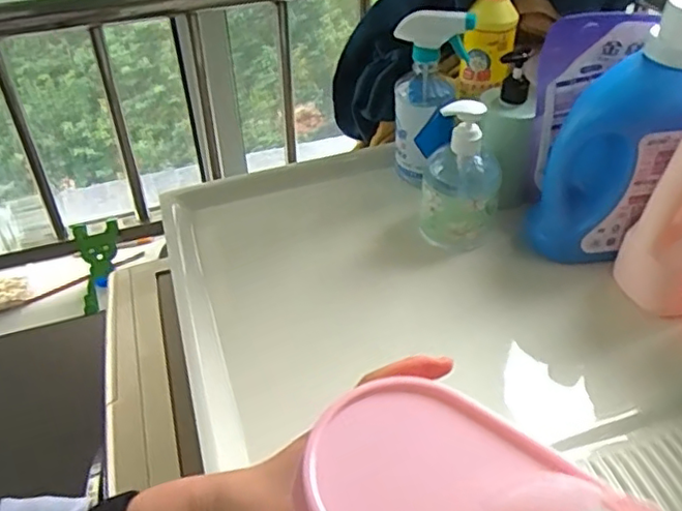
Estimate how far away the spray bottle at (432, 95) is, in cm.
74.3
